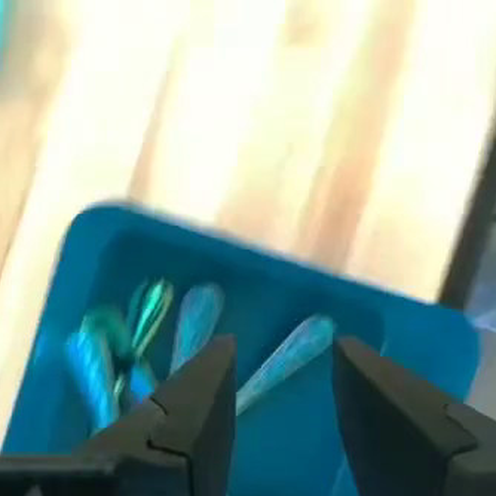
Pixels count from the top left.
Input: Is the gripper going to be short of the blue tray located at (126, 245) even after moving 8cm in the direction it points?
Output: yes
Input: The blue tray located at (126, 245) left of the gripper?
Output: yes
